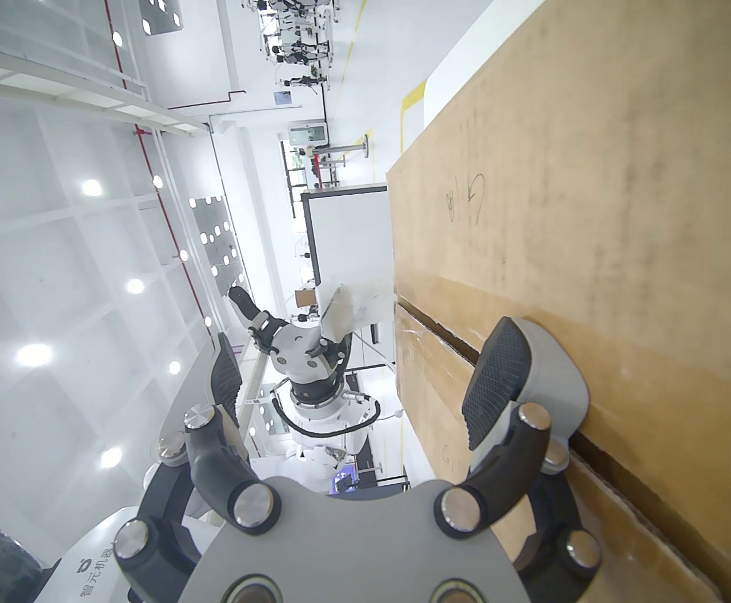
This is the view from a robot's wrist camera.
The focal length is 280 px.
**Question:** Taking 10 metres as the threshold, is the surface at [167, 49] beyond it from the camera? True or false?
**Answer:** False.

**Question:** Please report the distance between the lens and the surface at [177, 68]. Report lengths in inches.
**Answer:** 170.7 inches.

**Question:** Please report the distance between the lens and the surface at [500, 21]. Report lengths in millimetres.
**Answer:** 312 millimetres.

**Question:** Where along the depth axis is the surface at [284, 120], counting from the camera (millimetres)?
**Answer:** 4888 millimetres.

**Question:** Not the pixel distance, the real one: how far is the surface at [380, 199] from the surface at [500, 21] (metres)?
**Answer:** 0.615 metres.

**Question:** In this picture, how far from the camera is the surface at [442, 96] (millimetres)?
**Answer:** 500 millimetres.

